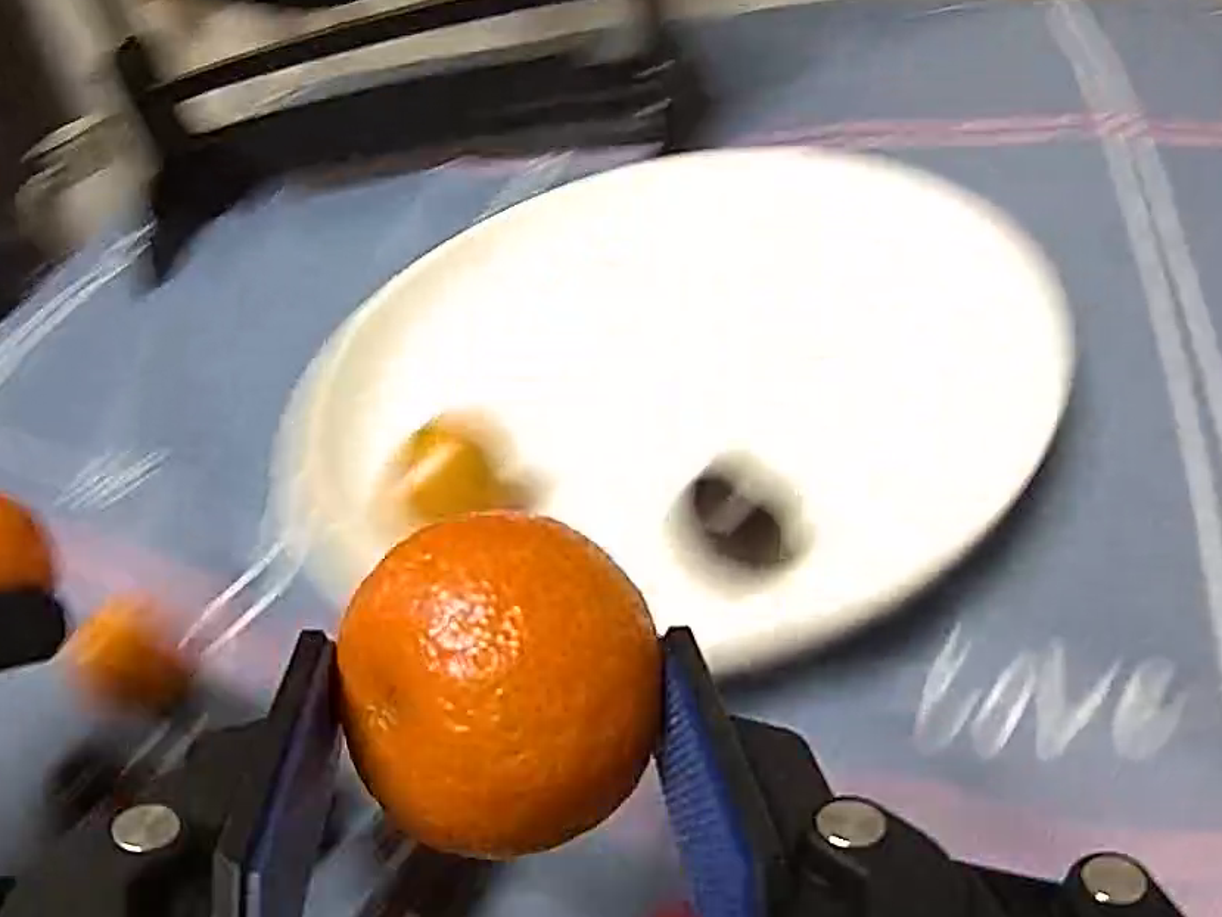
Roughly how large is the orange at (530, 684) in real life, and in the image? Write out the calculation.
Actual span ≈ 4.0 cm
Opposite edges: (339, 684), (659, 684)
Span in the image = 659 - 339 = 320 px
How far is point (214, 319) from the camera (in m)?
0.47
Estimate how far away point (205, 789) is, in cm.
8.2
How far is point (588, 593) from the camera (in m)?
0.10
